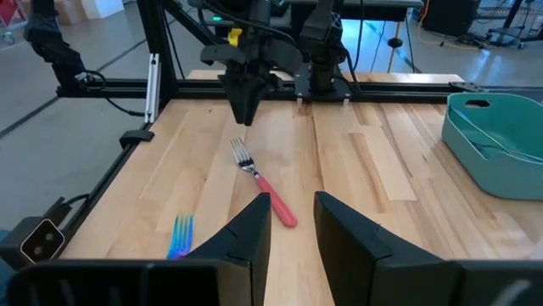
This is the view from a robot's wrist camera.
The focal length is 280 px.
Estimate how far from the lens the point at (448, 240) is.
Roughly 346mm
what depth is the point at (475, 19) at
Roughly 4049mm
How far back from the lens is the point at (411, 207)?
Roughly 389mm
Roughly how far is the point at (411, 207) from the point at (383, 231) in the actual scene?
Roughly 364mm
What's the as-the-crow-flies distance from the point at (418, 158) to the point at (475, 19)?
Roughly 4963mm
